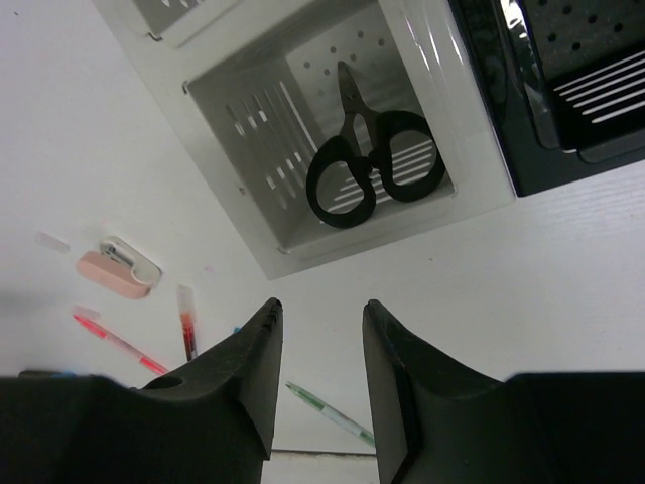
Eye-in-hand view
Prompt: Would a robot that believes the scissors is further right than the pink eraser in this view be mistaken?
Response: no

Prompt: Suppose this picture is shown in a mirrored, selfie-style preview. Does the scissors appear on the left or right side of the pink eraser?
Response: left

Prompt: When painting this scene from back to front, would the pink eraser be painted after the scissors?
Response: no

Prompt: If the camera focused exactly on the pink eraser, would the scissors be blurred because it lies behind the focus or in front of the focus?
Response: in front of the focus

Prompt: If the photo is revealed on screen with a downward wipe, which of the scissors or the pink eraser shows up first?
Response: the scissors

